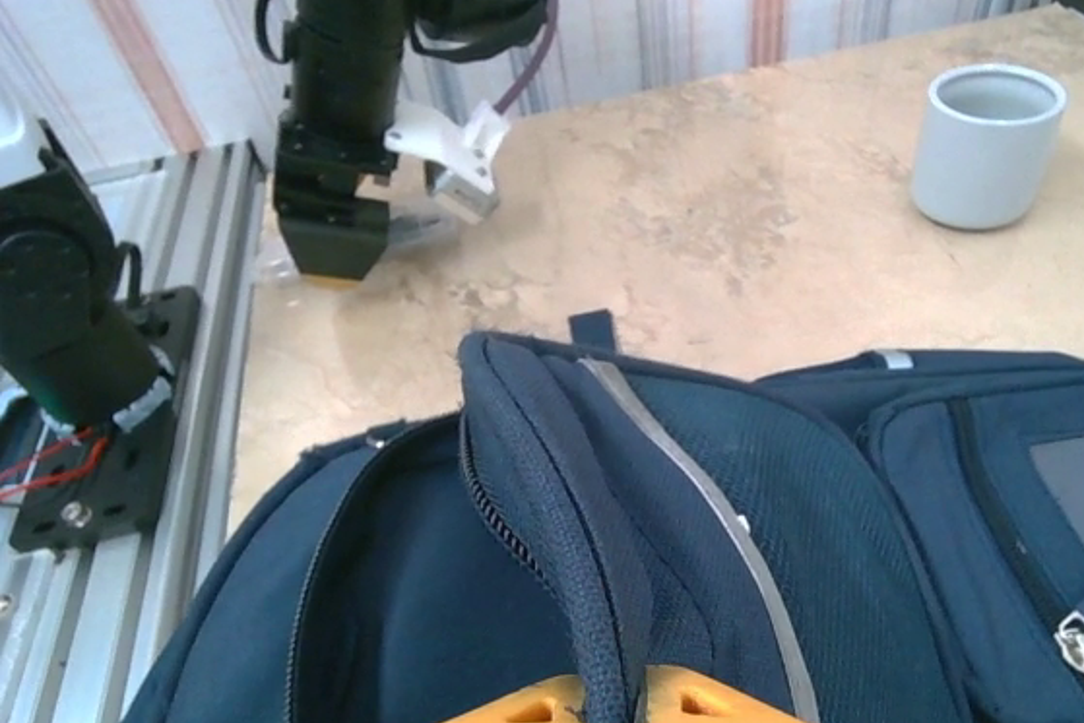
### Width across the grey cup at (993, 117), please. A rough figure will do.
7 centimeters.

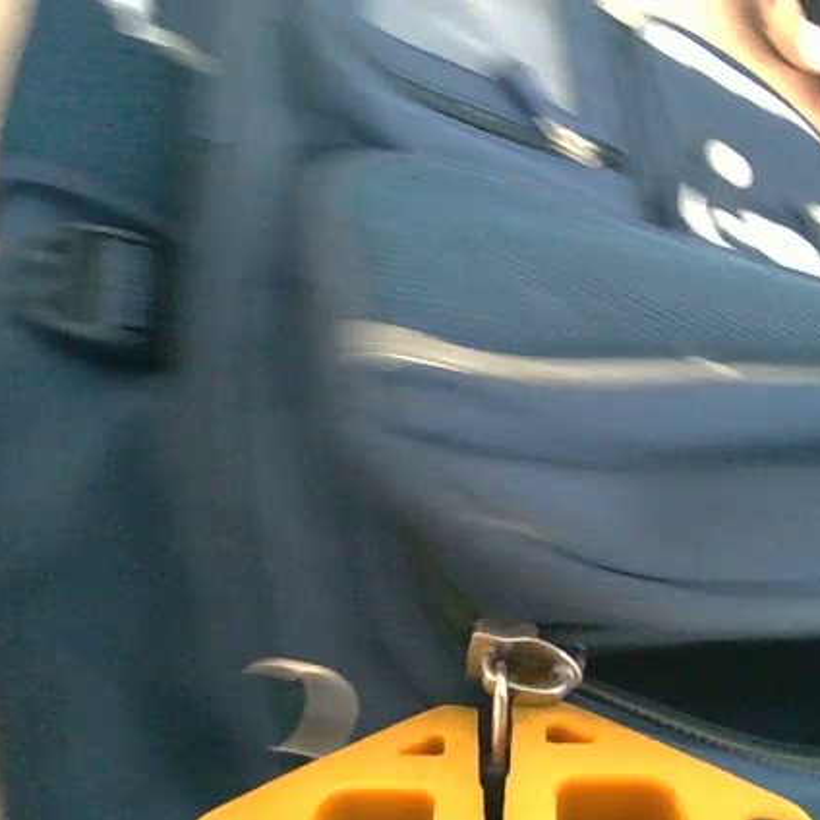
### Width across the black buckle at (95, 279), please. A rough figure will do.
4 centimeters.

